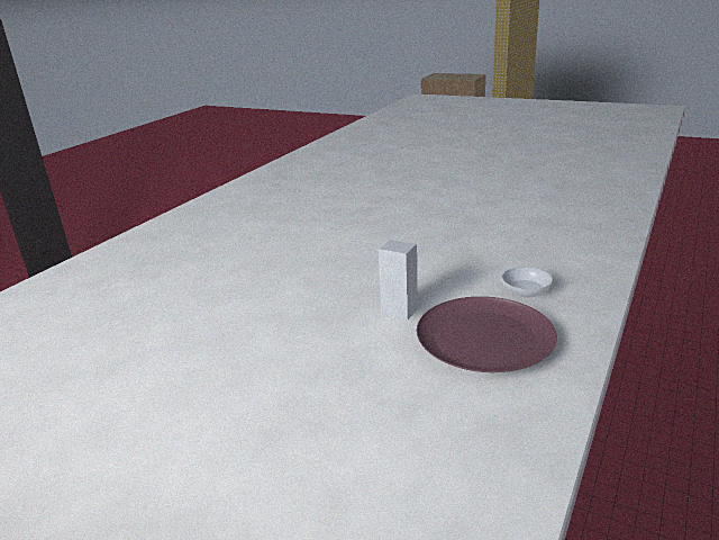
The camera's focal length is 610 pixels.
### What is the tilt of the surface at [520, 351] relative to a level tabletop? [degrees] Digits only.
0

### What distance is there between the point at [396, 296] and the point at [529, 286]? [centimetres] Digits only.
20.1

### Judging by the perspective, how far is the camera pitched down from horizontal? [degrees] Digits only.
27

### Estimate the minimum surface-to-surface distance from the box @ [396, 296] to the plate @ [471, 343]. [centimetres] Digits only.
2.2

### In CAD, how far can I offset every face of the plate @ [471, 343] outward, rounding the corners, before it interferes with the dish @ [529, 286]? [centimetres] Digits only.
2.7

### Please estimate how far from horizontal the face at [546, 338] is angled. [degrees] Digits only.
23

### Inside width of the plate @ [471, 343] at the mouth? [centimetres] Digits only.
16.2

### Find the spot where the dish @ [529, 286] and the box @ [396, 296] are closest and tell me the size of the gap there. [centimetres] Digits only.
12.3

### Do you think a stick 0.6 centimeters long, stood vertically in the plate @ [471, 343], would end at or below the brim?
Yes.

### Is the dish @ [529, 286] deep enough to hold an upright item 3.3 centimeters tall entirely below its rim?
No.

